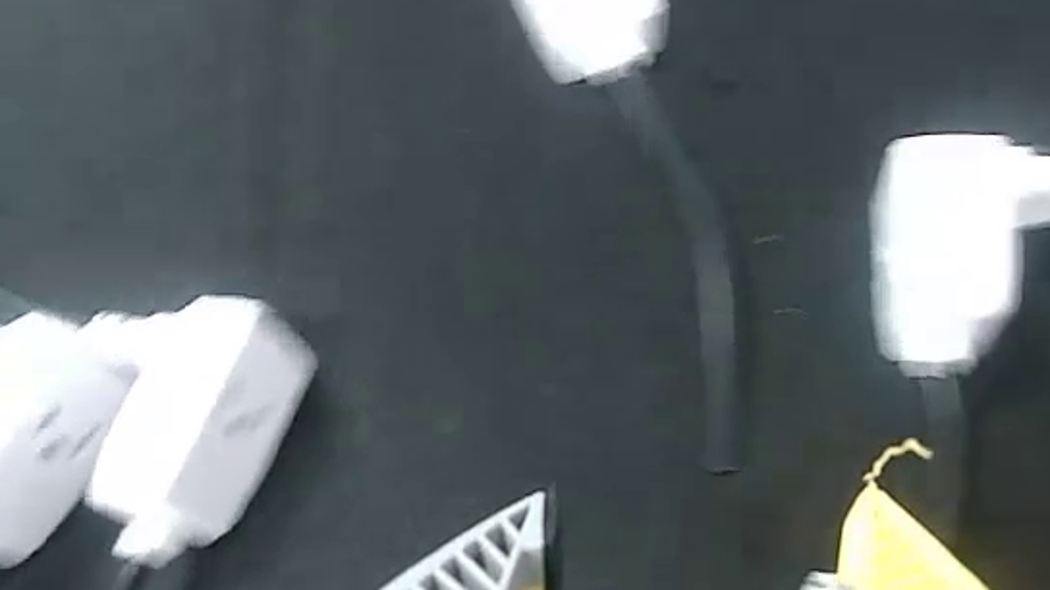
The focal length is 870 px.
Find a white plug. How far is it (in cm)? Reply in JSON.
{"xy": [224, 373], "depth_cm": 19.9}
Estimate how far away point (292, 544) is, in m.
0.208
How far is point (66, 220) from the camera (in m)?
0.259
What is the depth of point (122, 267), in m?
0.250
